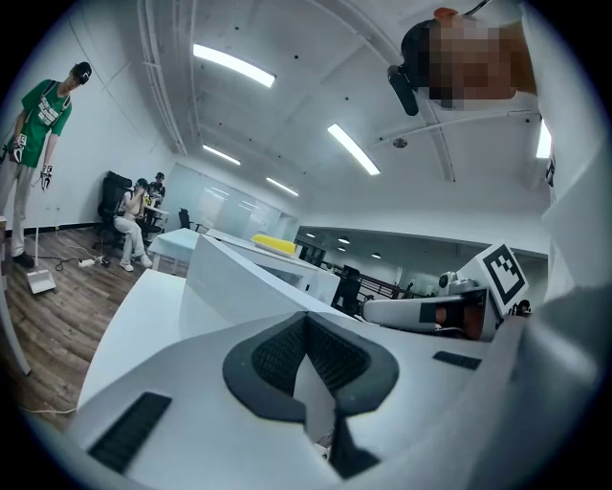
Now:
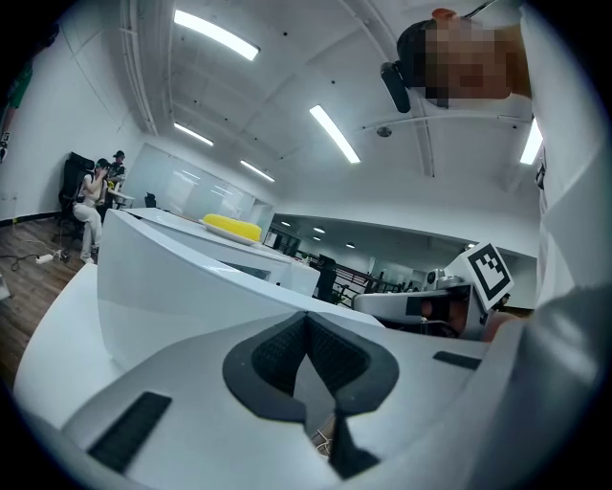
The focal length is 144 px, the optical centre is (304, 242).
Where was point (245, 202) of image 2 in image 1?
[271, 216]
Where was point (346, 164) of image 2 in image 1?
[366, 175]
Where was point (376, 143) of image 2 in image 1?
[393, 153]
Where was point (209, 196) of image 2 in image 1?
[238, 211]
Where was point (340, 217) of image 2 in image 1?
[364, 228]
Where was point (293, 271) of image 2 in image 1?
[318, 277]
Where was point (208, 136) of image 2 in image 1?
[235, 156]
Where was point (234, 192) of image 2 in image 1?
[261, 207]
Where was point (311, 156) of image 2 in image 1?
[332, 170]
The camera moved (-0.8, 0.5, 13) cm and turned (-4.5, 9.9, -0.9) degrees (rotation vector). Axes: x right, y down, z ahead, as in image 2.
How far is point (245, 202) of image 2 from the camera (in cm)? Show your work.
Same point in image 1: (271, 216)
Lens distortion: small
Corrected for the turn = (271, 216) rotated by (4.5, -9.9, 0.9) degrees = (243, 201)
Disparity in x = 243 - 245 = -2 px, too small to triangulate
Depth: about 501.8 cm
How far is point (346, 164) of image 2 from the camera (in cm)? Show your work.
Same point in image 1: (366, 175)
Lens distortion: too large to triangulate
Depth: about 363.8 cm
